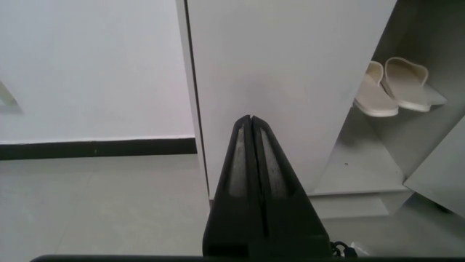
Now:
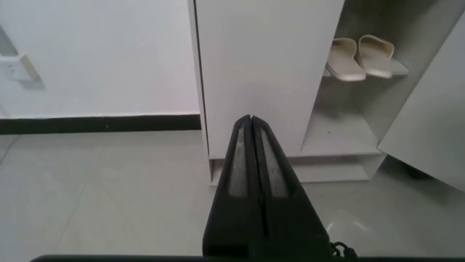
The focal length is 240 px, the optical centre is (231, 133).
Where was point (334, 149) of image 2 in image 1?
[353, 186]
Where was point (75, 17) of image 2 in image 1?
[52, 35]
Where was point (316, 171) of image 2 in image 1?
[330, 206]
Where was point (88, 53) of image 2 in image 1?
[70, 74]
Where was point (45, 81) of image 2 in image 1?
[22, 105]
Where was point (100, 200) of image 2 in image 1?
[85, 243]
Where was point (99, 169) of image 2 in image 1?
[85, 204]
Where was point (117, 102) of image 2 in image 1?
[105, 127]
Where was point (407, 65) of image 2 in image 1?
[443, 93]
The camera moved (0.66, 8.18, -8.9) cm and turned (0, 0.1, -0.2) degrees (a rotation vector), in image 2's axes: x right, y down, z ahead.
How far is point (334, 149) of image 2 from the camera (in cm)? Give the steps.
Same point in image 1: (353, 186)
Lens distortion: small
Corrected for the turn = (353, 186) rotated by (0, -0.1, 0.2) degrees = (352, 186)
Shift in y = 186 - 149 = 37 px
Pixels from centre = 186 - 133 = 53 px
Depth = (focal length * move down - pixels from centre * move ahead) / shift = (240 * 8.18 - 53 * (-8.9)) / 37 = (1963.2 - (-471.7)) / 37 = 2434.9 / 37 = 65.8 cm
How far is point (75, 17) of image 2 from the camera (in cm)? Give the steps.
Same point in image 1: (52, 35)
Lens distortion: small
Corrected for the turn = (52, 35) rotated by (0, -0.1, 0.2) degrees = (52, 34)
Shift in x = 52 - 75 = -23 px
Pixels from centre = 52 - 231 = -179 px
Depth = (focal length * move right - pixels from centre * move ahead) / shift = (240 * 0.66 - (-179) * (-8.9)) / (-23) = (158.4 - 1593.1) / (-23) = -1434.7 / (-23) = 62.4 cm
